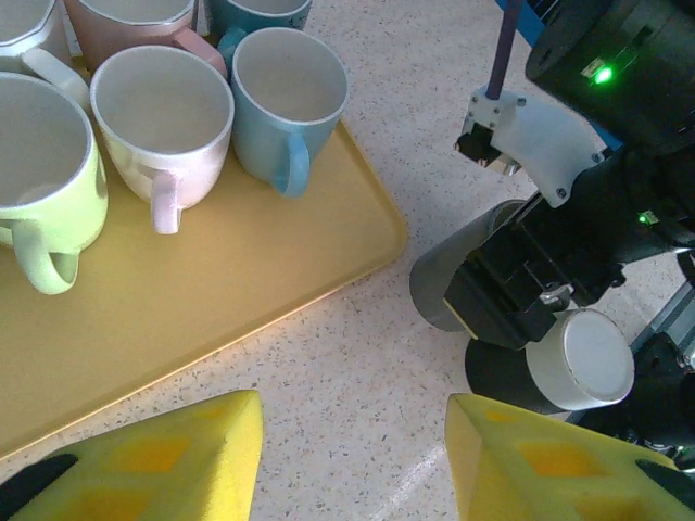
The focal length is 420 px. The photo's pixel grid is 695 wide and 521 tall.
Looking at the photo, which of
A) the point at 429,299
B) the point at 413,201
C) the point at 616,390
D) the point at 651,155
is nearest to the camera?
the point at 651,155

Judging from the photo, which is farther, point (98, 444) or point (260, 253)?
point (260, 253)

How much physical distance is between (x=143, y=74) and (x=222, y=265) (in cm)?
14.3

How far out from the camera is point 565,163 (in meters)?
0.229

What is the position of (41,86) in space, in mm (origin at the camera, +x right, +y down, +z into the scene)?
(-167, -95, 229)

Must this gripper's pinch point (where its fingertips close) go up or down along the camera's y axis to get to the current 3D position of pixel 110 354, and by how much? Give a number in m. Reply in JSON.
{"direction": "down", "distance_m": 0.031}

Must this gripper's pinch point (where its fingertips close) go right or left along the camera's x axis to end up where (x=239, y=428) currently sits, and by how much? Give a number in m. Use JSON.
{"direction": "left", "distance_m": 0.021}

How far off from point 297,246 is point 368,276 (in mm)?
69

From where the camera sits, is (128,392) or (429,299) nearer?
(128,392)

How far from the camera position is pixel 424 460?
13.24 inches

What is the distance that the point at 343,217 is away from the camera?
38.4cm

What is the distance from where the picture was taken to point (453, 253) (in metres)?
0.325

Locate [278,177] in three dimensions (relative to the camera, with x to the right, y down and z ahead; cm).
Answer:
(-5.3, -6.3, 32.5)

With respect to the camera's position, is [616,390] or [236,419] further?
[616,390]

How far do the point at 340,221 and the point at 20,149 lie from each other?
9.18 inches

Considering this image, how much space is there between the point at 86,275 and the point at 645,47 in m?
0.336

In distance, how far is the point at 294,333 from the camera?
1.107ft

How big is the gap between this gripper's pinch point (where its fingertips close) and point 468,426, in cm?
2.7

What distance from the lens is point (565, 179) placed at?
0.227 meters

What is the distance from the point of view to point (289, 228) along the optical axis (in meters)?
0.363

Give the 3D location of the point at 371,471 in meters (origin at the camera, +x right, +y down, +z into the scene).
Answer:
(0.019, 0.161, 0.321)

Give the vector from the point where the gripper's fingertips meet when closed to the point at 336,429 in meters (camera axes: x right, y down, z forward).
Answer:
(-0.010, 0.095, 0.229)

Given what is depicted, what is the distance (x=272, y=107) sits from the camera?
319 mm

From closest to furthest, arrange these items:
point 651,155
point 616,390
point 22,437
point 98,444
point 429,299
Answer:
1. point 98,444
2. point 651,155
3. point 22,437
4. point 616,390
5. point 429,299

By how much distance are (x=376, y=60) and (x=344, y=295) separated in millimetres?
278

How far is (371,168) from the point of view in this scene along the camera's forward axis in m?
0.403

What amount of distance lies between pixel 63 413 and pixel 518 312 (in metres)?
0.287
